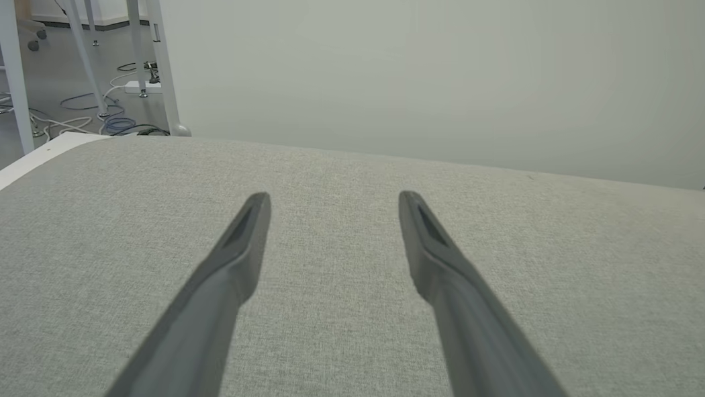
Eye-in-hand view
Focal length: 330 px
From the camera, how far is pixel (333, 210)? 32.7 cm.
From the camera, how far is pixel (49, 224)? 26.9 cm.
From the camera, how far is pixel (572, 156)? 68.4 cm.
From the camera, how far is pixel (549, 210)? 37.9 cm.
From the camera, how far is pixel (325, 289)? 25.1 cm.
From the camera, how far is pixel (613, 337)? 25.1 cm.
